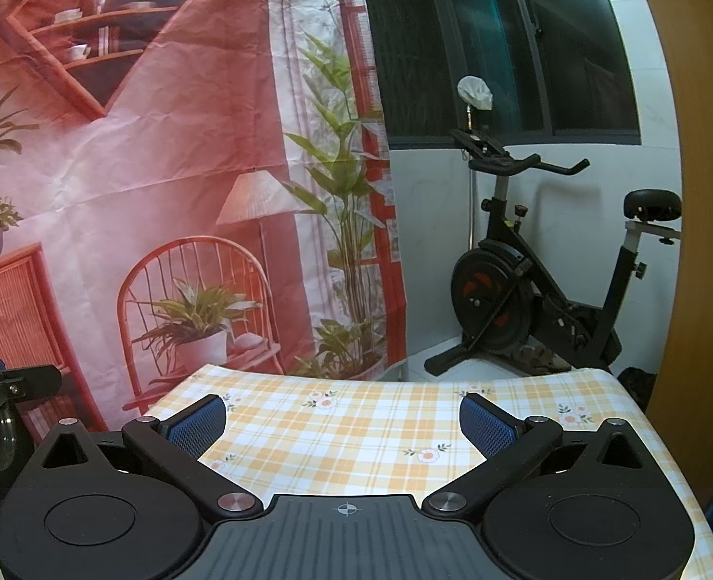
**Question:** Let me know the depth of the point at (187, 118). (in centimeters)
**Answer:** 71.2 centimeters

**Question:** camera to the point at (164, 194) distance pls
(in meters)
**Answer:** 0.715 meters

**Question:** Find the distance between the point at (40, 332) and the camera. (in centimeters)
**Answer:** 55.1 centimeters

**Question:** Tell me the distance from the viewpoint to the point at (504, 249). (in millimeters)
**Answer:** 1344 millimeters

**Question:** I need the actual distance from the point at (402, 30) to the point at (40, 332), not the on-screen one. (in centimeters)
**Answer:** 204.4 centimeters

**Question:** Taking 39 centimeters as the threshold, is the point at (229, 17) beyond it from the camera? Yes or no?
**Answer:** yes

